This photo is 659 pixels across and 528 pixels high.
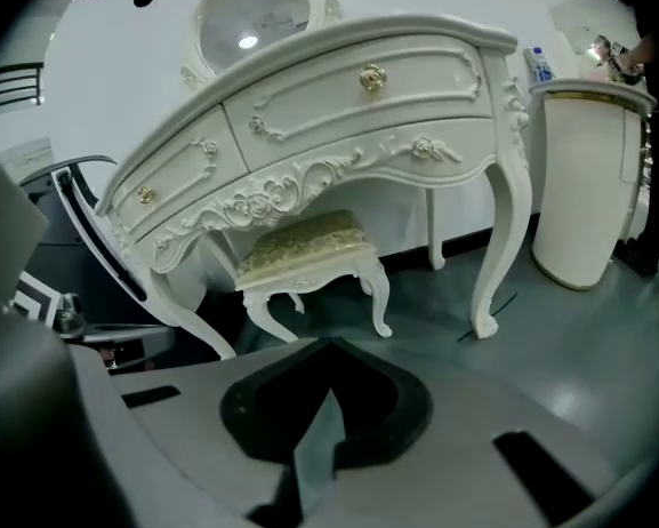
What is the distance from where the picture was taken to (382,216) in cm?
69.4

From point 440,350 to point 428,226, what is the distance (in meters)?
0.467

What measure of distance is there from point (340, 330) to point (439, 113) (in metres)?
0.704

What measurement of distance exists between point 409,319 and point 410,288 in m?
0.160

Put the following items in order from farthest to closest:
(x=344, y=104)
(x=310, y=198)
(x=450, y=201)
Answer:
(x=450, y=201)
(x=310, y=198)
(x=344, y=104)

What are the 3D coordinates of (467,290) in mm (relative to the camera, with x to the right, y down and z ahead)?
(576, 118, 608)

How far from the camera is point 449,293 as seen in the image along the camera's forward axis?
636mm

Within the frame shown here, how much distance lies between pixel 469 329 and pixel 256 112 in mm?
805

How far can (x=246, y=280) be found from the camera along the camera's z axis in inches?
15.61

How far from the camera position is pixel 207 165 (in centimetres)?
21.3

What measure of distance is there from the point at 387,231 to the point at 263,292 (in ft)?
1.867

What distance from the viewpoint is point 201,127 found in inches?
7.05

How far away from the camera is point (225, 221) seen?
264 millimetres

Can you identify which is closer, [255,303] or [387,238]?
[255,303]

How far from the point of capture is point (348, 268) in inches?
15.75

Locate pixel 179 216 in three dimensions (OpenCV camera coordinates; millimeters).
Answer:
(-275, -84, 252)

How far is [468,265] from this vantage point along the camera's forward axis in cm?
69.3

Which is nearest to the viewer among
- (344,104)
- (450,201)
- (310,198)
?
(344,104)

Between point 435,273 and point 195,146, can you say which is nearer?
point 195,146

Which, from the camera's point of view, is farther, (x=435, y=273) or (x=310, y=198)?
(x=435, y=273)

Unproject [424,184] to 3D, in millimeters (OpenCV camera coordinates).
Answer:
(135, -112, 213)

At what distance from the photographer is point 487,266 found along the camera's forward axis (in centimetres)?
33.9

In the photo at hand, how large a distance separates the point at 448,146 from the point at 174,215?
0.459 m
